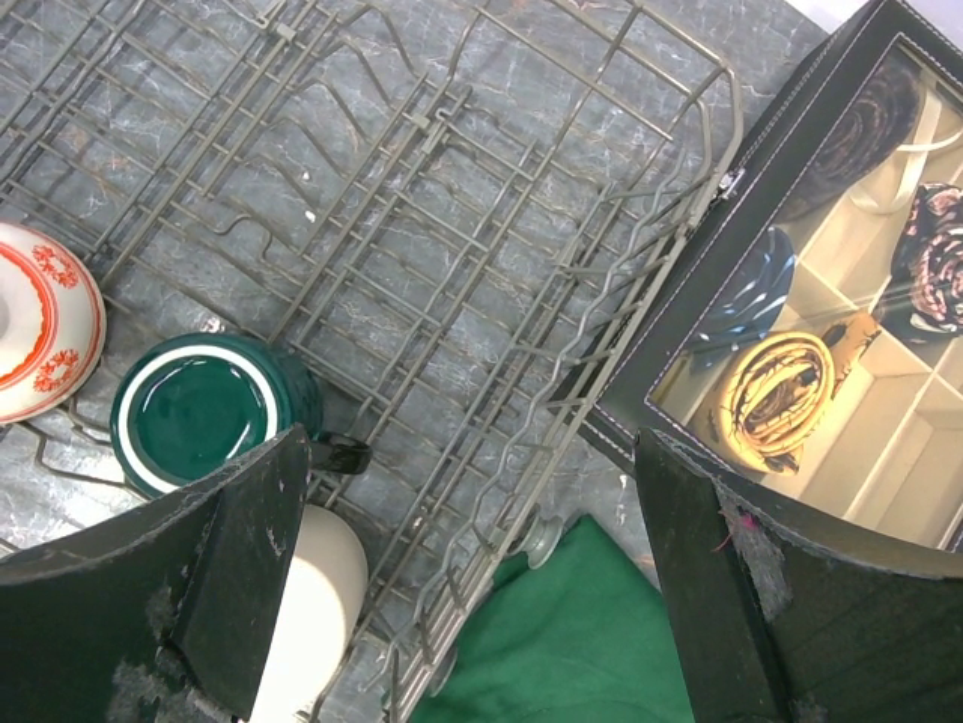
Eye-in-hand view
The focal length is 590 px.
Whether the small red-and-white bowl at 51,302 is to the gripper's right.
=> nope
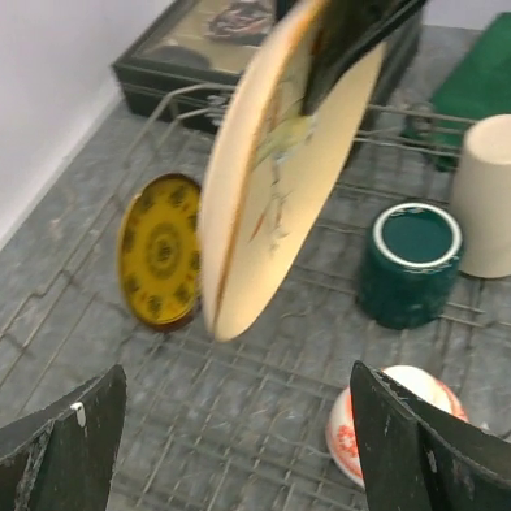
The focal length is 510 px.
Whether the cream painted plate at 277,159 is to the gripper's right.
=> yep
